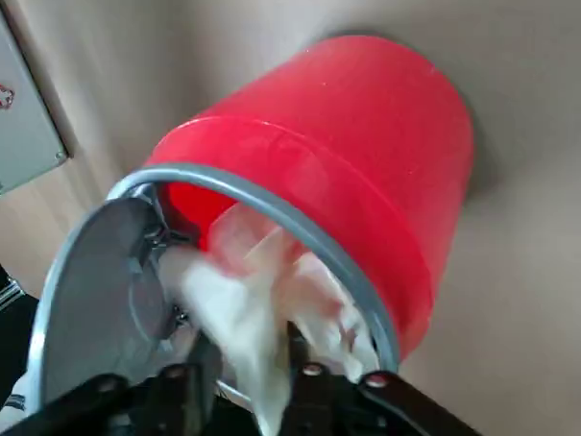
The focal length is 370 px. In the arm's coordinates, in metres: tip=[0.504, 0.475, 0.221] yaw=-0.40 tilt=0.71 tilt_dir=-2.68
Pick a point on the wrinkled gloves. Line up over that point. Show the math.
Wrinkled gloves: at (244, 302)
Going straight down, the gripper lands at: (254, 337)
Offset right in the picture: about -0.006 m
Offset up in the picture: about 0.016 m
Picture right, in the arm's axes = (cos(yaw), sin(yaw)) = (cos(-0.40), sin(-0.40)) = (0.921, -0.389)
Picture up, in the arm's axes = (-sin(yaw), cos(yaw)) = (0.389, 0.921)
Move = offset right * picture right + offset up * picture up = -0.006 * (0.921, -0.389) + 0.016 * (0.389, 0.921) = (0.001, 0.017) m
Target = tip + move = (0.504, 0.475) + (0.001, 0.017) = (0.505, 0.492) m
Length of the move = sqrt(0.001^2 + 0.017^2) = 0.017 m
Lined up before the move (within 0.02 m)? 0.017 < 0.02, so yes
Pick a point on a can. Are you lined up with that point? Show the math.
Can: at (369, 148)
Going straight down, the gripper lands at: (254, 337)
Offset right in the picture: about 0.018 m
Offset up in the picture: about 0.060 m
Picture right, in the arm's axes = (cos(yaw), sin(yaw)) = (cos(-0.40), sin(-0.40)) = (0.921, -0.389)
Picture up, in the arm's axes = (-sin(yaw), cos(yaw)) = (0.389, 0.921)
Move = offset right * picture right + offset up * picture up = 0.018 * (0.921, -0.389) + 0.060 * (0.389, 0.921) = (0.040, 0.048) m
Target = tip + move = (0.504, 0.475) + (0.040, 0.048) = (0.544, 0.523) m
Length of the move = sqrt(0.040^2 + 0.048^2) = 0.062 m
Lined up (within 0.02 m)? 0.062 >= 0.02, so no
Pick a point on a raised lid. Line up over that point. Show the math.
Raised lid: at (91, 302)
Going straight down, the gripper lands at: (254, 337)
Offset right in the picture: about -0.056 m
Offset up in the picture: about 0.021 m
Picture right, in the arm's axes = (cos(yaw), sin(yaw)) = (cos(-0.40), sin(-0.40)) = (0.921, -0.389)
Picture up, in the arm's axes = (-sin(yaw), cos(yaw)) = (0.389, 0.921)
Move = offset right * picture right + offset up * picture up = -0.056 * (0.921, -0.389) + 0.021 * (0.389, 0.921) = (-0.043, 0.041) m
Target = tip + move = (0.504, 0.475) + (-0.043, 0.041) = (0.461, 0.516) m
Length of the move = sqrt((-0.043)^2 + 0.041^2) = 0.059 m
Lined up before the move (within 0.02 m)? 0.059 >= 0.02, so no
